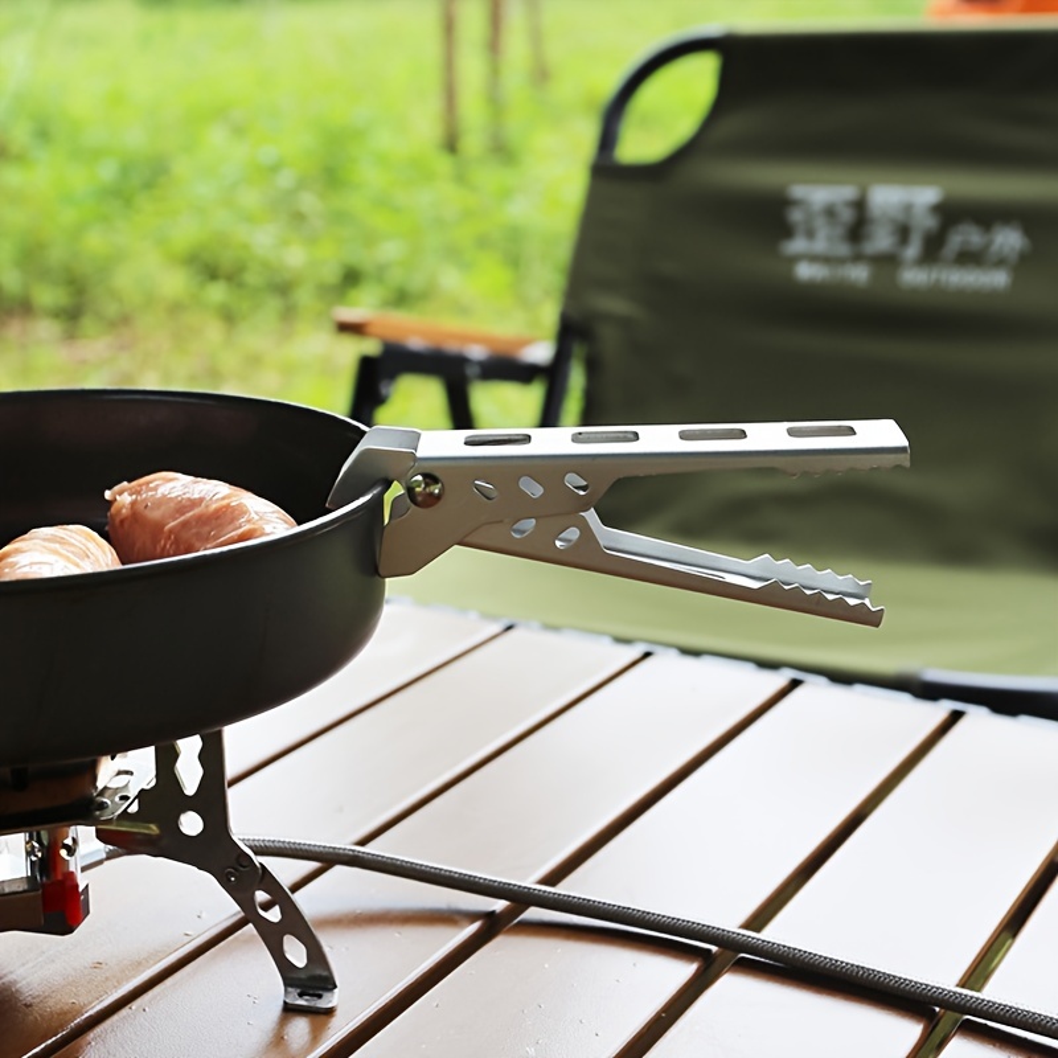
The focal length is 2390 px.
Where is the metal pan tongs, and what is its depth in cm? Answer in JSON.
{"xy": [574, 479], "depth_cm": 58.9}
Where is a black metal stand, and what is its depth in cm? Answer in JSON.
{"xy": [222, 856], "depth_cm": 62.3}
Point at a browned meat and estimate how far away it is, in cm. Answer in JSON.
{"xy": [185, 516], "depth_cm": 60.5}
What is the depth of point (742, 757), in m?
0.772
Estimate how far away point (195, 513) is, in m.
0.604
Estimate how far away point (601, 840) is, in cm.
71.7
